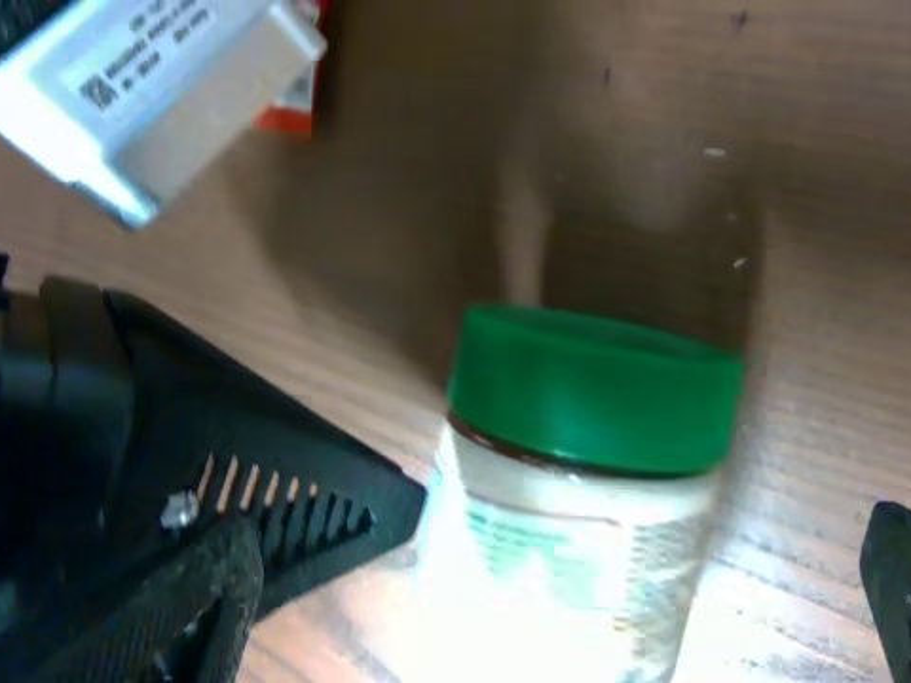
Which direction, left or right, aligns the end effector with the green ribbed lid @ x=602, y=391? right
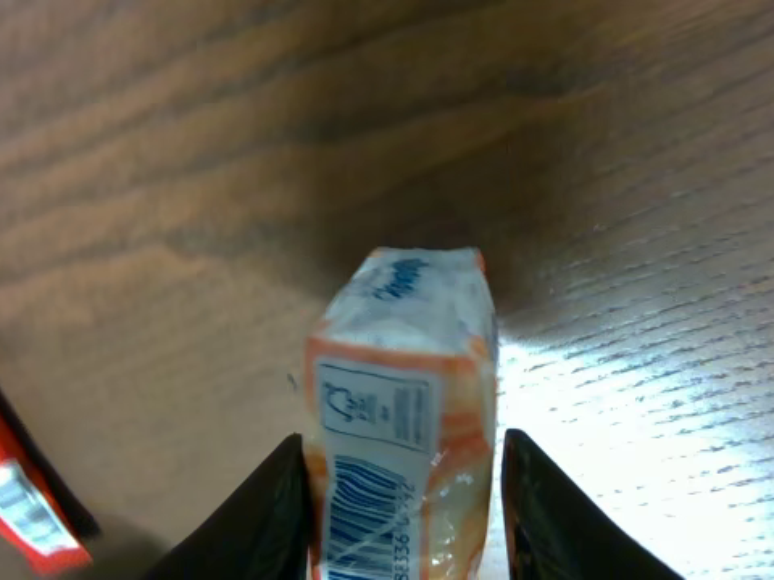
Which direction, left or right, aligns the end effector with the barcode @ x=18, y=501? left
